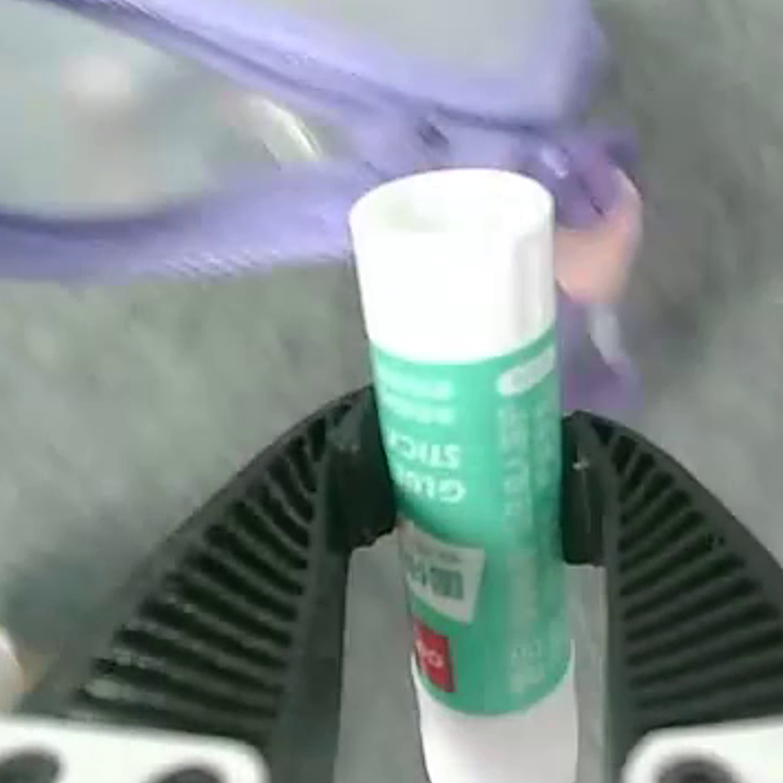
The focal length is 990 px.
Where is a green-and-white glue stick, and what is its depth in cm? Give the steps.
Position in the image: (458, 425)
Opposite edges: (395, 489), (561, 481)
Span in the image = sqrt((561 - 395)**2 + (489 - 481)**2) = 166 px
True span ~ 2.0 cm
Distance = focal length * true span / span in the image = 990 * 2.0 / 166 = 11.9 cm
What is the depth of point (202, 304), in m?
0.32
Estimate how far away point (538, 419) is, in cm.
11.8
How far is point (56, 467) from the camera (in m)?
0.31
